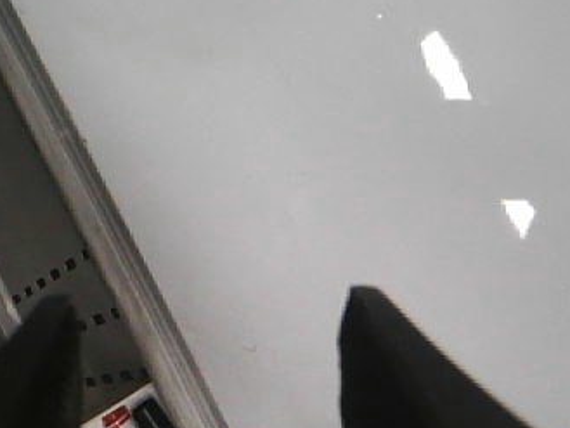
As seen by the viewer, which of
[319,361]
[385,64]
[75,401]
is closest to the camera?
[75,401]

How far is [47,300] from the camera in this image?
111 mm

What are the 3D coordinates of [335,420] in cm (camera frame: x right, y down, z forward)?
(1.8, 7.6, 33.0)

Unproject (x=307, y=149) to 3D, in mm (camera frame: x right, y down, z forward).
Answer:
(8, -24, 313)

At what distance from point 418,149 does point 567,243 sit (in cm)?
5.7

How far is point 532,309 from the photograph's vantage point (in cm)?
30.3

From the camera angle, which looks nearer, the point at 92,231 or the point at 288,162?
the point at 288,162

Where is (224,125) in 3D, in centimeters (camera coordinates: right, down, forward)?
(-2.3, -3.3, 32.0)

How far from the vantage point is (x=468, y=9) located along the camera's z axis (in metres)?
0.289

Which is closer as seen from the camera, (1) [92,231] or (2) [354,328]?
(2) [354,328]

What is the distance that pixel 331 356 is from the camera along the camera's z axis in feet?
1.068

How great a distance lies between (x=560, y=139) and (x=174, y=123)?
13.9cm

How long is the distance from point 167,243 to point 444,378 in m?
0.251

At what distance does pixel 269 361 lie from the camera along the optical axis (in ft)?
1.092

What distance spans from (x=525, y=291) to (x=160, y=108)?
0.148 m

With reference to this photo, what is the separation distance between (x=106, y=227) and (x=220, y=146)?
0.196ft

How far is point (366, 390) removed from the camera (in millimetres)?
105

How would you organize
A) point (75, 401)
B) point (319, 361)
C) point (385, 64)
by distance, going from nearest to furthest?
point (75, 401) → point (385, 64) → point (319, 361)

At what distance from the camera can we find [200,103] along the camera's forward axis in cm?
32.1

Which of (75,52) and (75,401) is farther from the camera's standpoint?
(75,52)

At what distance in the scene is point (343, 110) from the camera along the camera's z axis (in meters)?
0.307

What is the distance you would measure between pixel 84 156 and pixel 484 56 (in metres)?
0.159

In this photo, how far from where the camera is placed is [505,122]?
0.293 meters
